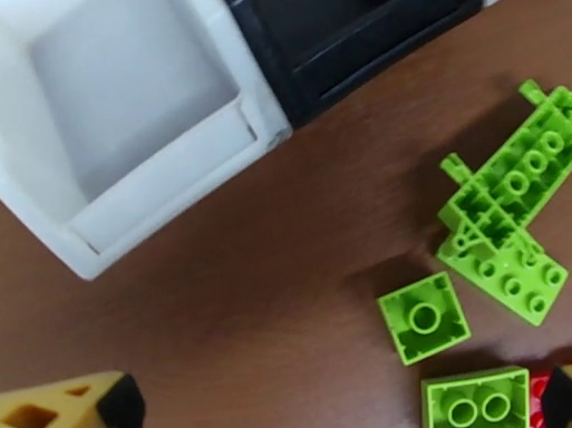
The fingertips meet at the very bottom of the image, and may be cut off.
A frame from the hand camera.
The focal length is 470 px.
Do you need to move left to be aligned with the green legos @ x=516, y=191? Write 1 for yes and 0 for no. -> 0
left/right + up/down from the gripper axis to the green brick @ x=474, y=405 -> 6.2 centimeters to the right and 8.7 centimeters down
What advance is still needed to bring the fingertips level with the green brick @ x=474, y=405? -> roughly 5.7 centimeters
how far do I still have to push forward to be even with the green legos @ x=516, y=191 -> roughly 11.3 centimeters
